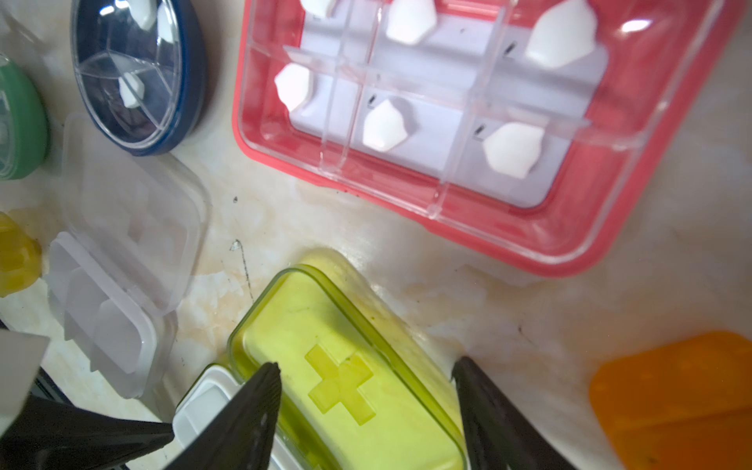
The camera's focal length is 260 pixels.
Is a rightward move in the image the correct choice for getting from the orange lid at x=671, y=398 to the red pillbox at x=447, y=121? no
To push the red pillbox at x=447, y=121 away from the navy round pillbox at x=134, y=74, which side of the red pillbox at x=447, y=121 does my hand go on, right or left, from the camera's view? left
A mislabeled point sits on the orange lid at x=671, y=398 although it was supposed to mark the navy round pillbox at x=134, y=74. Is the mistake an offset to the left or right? right
